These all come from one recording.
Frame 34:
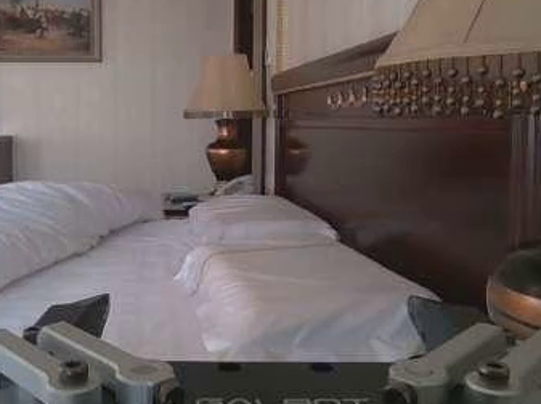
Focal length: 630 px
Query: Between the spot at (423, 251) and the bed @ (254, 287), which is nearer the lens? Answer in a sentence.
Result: Checking the bed @ (254, 287) against the spot at (423, 251), the one with less depth is the bed @ (254, 287).
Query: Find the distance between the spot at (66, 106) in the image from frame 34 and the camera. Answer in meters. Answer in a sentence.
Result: The camera is separated from the spot at (66, 106) in the image from frame 34 by 4.21 metres.
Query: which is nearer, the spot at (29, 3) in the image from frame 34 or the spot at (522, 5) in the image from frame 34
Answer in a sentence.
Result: Comparing the spot at (29, 3) in the image from frame 34 and the spot at (522, 5) in the image from frame 34, the smaller distance from the camera belongs to the spot at (522, 5) in the image from frame 34.
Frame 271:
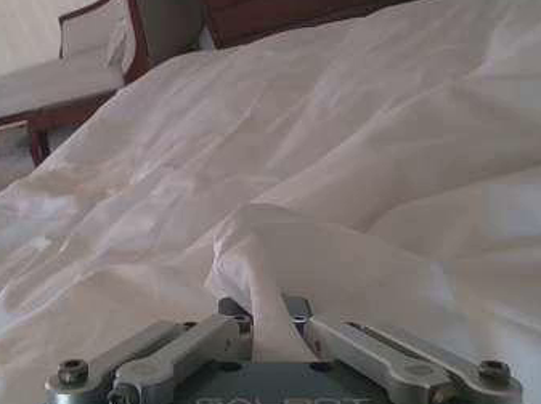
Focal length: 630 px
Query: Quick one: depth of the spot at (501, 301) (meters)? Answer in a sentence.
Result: From the look of it, the spot at (501, 301) is 0.28 metres from the camera.
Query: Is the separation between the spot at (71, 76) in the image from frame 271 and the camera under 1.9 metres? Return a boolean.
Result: False
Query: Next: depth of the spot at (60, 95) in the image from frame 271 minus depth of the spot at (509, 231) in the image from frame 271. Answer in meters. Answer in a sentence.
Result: With the spot at (509, 231) in the image from frame 271 set to zero depth, the spot at (60, 95) in the image from frame 271 sits at 2.95 metres.
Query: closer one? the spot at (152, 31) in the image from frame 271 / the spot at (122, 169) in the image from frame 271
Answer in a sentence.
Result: For the spot at (152, 31) in the image from frame 271 versus the spot at (122, 169) in the image from frame 271, closer to the camera is the spot at (122, 169) in the image from frame 271.
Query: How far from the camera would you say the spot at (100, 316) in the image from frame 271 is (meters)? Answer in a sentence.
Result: From the look of it, the spot at (100, 316) in the image from frame 271 is 0.65 metres from the camera.
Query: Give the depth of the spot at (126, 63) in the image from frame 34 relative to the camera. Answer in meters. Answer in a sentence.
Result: The spot at (126, 63) in the image from frame 34 lies at roughly 4.25 metres from the camera.
